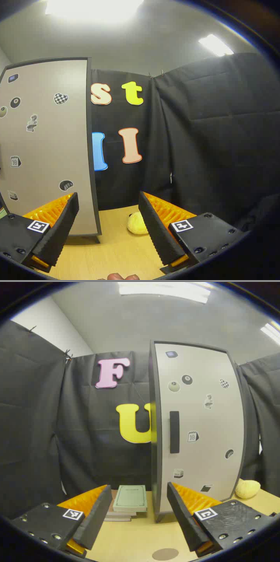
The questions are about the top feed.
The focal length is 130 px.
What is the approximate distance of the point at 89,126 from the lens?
0.354 metres

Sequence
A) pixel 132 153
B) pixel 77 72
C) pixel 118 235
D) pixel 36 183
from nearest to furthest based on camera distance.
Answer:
1. pixel 36 183
2. pixel 77 72
3. pixel 118 235
4. pixel 132 153

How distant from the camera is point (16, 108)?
0.236 metres

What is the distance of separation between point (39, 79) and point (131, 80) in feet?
3.138

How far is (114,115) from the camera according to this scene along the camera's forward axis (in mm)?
1022

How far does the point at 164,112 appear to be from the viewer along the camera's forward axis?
97.2 centimetres

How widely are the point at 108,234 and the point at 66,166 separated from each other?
1.546ft

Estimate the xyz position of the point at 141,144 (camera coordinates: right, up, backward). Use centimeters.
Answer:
(1.7, -4.8, -109.4)

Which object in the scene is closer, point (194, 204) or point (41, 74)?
point (41, 74)

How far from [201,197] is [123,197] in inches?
27.03

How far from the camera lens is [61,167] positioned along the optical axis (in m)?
0.310

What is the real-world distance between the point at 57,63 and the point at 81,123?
0.294m

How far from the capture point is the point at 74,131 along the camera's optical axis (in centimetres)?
33.2

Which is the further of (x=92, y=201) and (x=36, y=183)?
(x=92, y=201)

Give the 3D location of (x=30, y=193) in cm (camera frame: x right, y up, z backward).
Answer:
(-34.3, -20.6, -25.2)

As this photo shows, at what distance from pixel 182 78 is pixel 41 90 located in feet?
3.239

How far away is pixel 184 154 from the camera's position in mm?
820

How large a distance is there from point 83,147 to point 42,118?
0.168 m

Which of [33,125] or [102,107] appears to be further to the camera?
[102,107]

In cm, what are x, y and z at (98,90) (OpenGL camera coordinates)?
(-33.3, 49.2, -95.9)

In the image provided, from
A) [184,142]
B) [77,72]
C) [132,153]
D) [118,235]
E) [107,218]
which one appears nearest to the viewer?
[77,72]

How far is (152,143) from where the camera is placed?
0.999m

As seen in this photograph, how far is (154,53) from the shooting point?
114.4 centimetres
